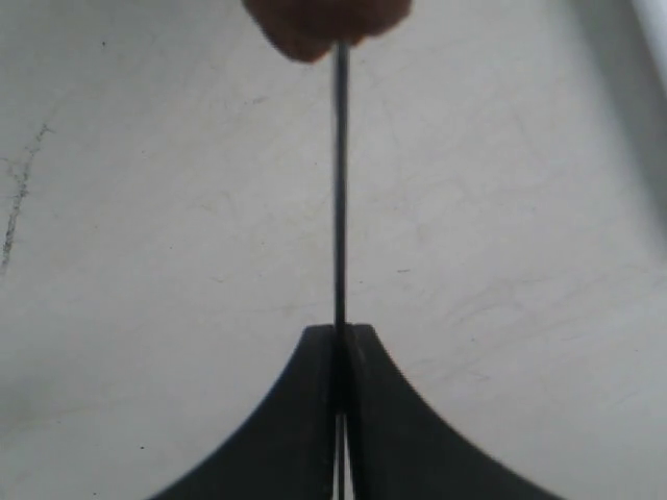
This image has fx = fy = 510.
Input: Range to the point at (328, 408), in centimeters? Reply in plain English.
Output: The point at (328, 408) is at a depth of 8.4 cm.
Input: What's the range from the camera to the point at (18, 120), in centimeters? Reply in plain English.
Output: The depth of the point at (18, 120) is 17.3 cm.
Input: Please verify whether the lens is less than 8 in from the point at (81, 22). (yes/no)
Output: yes
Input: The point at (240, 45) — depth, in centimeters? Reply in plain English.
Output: In camera coordinates, the point at (240, 45) has a depth of 16.1 cm.
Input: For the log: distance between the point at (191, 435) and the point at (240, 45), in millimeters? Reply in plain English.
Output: Measured in 3D, the distance from the point at (191, 435) to the point at (240, 45) is 173 mm.
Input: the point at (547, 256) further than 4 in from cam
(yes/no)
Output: yes
